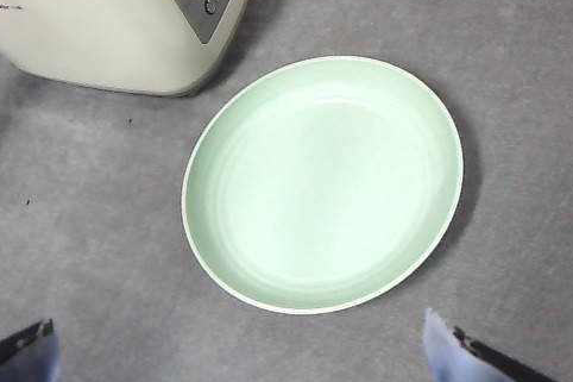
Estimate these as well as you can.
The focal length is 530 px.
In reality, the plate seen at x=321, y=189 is 20 centimeters wide.
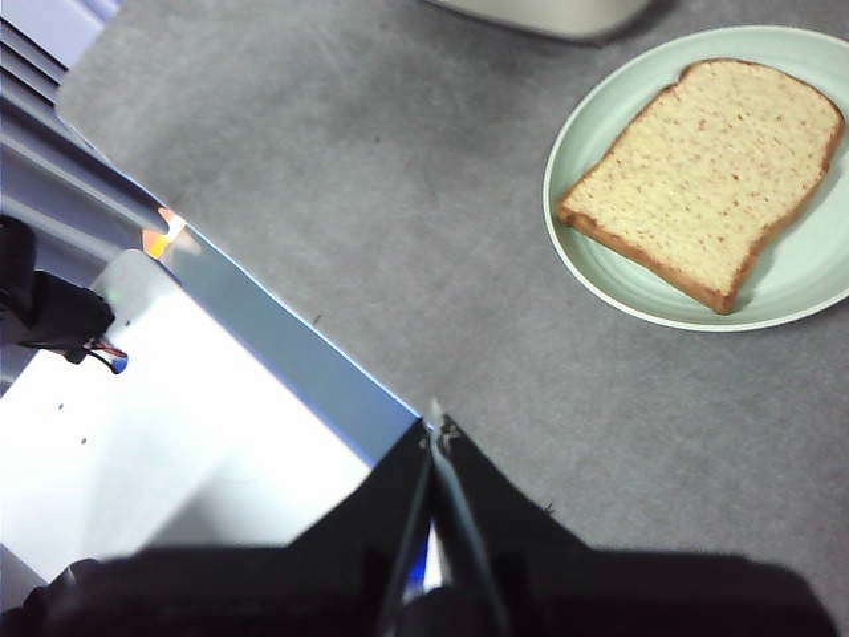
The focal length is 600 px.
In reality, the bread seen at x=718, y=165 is 11 centimeters wide.
